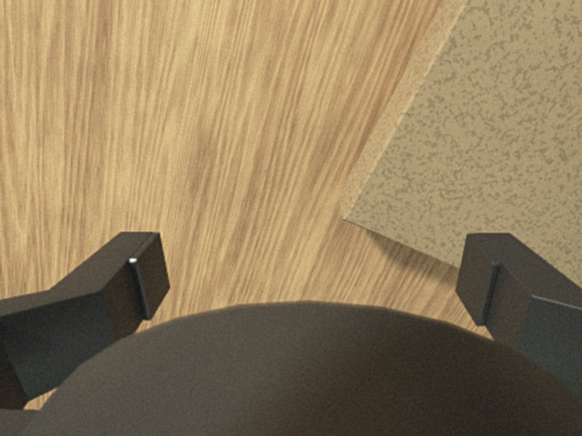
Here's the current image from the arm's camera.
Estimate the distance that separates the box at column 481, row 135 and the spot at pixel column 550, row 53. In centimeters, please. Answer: approximately 2.7 cm
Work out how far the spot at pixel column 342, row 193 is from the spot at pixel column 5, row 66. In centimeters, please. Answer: approximately 13.8 cm
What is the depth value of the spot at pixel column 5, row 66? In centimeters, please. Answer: approximately 13.6 cm
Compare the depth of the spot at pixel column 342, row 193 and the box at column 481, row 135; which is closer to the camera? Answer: the box at column 481, row 135
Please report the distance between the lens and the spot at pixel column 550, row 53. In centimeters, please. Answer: approximately 10.2 cm
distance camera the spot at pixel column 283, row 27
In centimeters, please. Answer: approximately 12.5 cm
